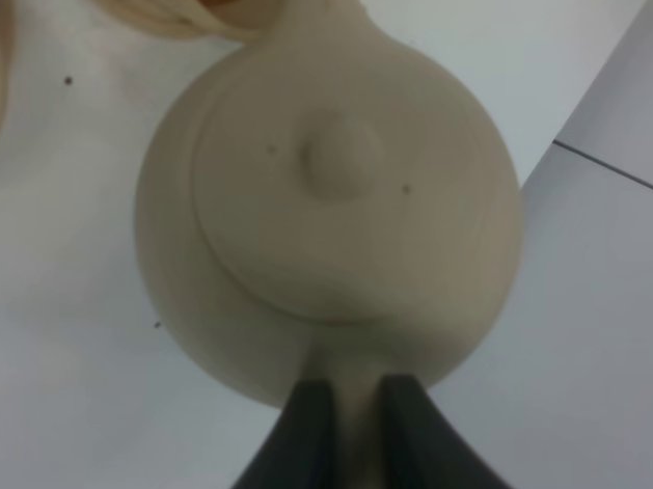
**Estimate the distance that separates the round tan clay teapot seen at 325,192 and the surface at 622,125.**
0.366 meters

**Say the depth of the round tan clay teapot seen at 325,192.**
0.155 meters

**What depth does the camera see the surface at 581,219 at?**
0.447 meters

**Which is the far one, the surface at 125,131 or the surface at 622,125?**
The surface at 622,125

**Estimate how far from the lens the surface at 445,424 is.**
0.097 meters

**Checking: how far is the surface at 49,249 from the surface at 581,219?**
0.355 meters

**Give an estimate of the distance between the surface at 445,424 and the surface at 125,131.**
0.165 meters

**distance camera the surface at 49,249**
0.224 meters

